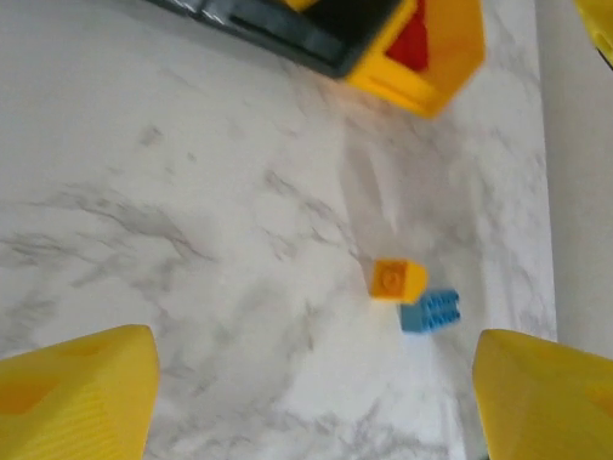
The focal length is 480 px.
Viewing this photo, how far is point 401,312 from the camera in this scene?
408mm

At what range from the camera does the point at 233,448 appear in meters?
0.280

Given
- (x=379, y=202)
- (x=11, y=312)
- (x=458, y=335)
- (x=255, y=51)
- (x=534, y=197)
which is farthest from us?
(x=534, y=197)

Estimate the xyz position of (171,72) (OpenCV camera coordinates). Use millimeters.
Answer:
(-75, -88, 262)

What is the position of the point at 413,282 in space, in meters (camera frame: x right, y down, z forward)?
(0.083, 0.040, 0.371)

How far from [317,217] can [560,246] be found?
0.555 m

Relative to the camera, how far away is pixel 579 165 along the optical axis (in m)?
0.720

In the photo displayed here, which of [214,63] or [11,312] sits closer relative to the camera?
[11,312]

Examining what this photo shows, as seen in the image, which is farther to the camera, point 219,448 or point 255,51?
point 255,51

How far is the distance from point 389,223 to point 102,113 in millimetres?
247

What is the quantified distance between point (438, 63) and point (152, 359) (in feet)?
1.236

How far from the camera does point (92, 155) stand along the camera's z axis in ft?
0.750

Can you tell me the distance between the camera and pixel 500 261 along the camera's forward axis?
564 mm

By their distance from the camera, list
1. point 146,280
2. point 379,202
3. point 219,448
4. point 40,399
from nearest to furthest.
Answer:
point 40,399
point 146,280
point 219,448
point 379,202

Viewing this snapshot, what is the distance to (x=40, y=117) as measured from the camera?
0.212 m

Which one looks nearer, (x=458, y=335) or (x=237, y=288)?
(x=237, y=288)

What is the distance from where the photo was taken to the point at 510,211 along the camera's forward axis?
596mm

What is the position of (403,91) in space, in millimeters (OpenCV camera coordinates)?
(76, -108, 365)

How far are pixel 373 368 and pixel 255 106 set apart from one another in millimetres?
219

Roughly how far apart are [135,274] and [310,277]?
127 millimetres

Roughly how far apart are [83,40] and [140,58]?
30 millimetres

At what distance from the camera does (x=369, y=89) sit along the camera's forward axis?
34.3 cm

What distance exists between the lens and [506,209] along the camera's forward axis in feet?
1.936
